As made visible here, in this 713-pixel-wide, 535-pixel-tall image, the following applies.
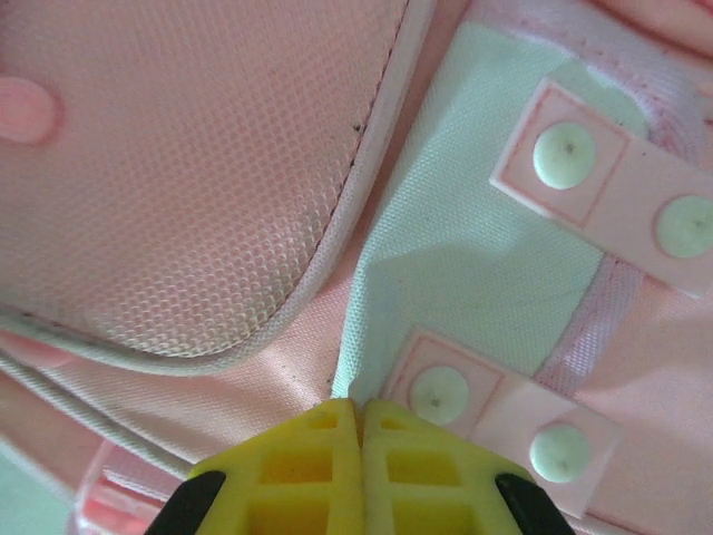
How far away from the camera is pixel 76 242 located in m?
0.09

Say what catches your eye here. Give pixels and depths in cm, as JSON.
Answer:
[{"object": "mint fabric panel", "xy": [468, 256], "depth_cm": 9.5}]

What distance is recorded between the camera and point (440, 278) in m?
0.10

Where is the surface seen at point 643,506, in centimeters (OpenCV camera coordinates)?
(7.4, 6.1, 11.1)

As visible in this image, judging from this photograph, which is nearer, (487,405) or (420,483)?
(420,483)

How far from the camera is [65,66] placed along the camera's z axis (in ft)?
0.30

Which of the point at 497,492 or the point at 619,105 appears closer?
the point at 497,492

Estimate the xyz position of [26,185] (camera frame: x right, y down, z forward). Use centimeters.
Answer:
(-7.1, -1.8, 9.4)

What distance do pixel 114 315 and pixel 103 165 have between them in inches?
1.28

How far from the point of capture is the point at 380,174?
98 millimetres

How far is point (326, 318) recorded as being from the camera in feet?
0.33

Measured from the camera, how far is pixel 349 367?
9.3 centimetres

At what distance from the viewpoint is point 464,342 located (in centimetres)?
9.7

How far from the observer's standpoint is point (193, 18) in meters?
0.09

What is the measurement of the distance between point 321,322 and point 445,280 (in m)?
0.03

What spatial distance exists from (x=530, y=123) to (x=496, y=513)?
0.241 ft

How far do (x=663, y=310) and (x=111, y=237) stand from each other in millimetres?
127
